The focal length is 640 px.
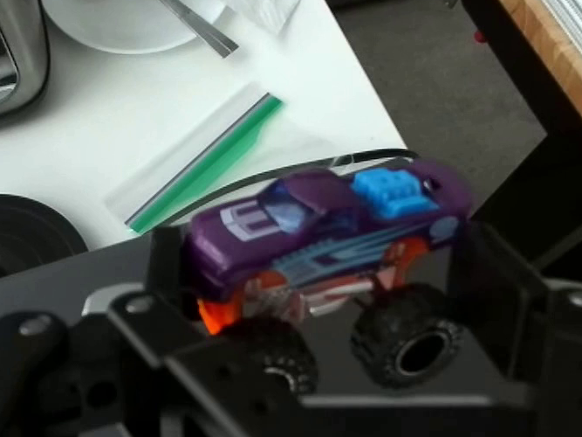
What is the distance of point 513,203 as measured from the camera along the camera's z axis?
847mm

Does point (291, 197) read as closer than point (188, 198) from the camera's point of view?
Yes

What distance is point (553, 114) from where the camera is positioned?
28.52 inches

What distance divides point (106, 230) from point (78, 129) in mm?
90

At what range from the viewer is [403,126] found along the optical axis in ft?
4.948

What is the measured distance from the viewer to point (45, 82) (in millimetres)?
473

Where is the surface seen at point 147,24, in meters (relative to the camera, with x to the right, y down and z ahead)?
(-0.124, -0.167, 0.533)

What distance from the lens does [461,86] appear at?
1587mm

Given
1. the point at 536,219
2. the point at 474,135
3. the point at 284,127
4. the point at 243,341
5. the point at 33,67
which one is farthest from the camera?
the point at 474,135

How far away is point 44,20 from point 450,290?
45.1cm

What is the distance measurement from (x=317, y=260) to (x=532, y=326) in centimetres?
4.4

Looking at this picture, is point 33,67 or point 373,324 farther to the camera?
point 33,67

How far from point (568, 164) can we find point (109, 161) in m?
0.500

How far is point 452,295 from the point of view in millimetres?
169

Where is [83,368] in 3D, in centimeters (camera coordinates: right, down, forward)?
(-3.7, 2.7, 11.0)

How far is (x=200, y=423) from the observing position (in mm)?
91

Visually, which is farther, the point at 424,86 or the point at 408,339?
the point at 424,86

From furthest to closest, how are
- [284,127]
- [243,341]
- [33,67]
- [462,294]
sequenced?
[284,127]
[33,67]
[462,294]
[243,341]

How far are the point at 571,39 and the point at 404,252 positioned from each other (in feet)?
1.988

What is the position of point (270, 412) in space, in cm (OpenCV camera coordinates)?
(-0.3, 2.6, 8.8)

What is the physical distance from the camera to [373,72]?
156.8 centimetres

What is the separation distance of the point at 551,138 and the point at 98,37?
49.8cm

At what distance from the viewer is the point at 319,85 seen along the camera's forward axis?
1.794ft
